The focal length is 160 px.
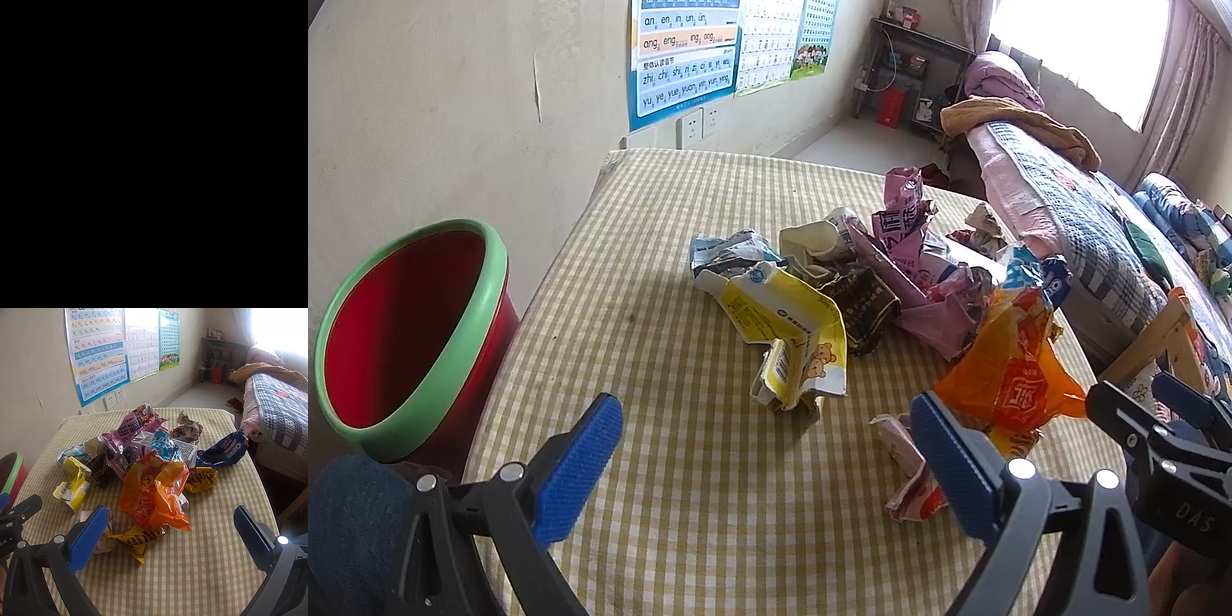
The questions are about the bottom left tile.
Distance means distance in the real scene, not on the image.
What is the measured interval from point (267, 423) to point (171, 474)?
1.064 feet

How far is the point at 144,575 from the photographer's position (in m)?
0.16

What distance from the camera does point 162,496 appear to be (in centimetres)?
16.0

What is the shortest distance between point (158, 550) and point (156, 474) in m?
0.10

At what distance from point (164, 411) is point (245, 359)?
2.32 metres

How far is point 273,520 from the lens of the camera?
0.593 feet

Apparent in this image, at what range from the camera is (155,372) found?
112.2cm

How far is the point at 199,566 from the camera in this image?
0.524 ft

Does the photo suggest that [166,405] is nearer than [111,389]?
No

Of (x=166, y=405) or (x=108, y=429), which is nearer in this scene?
(x=108, y=429)

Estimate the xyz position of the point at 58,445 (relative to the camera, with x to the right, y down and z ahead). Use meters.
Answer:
(-0.273, -0.048, 0.379)

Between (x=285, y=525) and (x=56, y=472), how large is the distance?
0.71m

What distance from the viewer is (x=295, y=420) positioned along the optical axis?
0.29m

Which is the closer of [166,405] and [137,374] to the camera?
[137,374]

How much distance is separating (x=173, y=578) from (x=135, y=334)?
115.0 cm

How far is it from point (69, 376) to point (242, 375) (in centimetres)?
132.7

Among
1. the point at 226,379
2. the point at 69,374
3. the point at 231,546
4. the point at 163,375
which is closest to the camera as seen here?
the point at 231,546

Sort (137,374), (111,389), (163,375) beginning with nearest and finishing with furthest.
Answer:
(111,389)
(137,374)
(163,375)

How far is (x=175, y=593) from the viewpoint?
13.8 cm

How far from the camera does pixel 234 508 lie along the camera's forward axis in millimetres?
211

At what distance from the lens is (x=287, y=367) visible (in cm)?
132.1

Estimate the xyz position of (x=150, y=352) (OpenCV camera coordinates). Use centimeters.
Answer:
(-4.9, -82.3, 95.0)

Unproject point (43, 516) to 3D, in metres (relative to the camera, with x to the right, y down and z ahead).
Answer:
(-0.213, 0.101, 0.225)
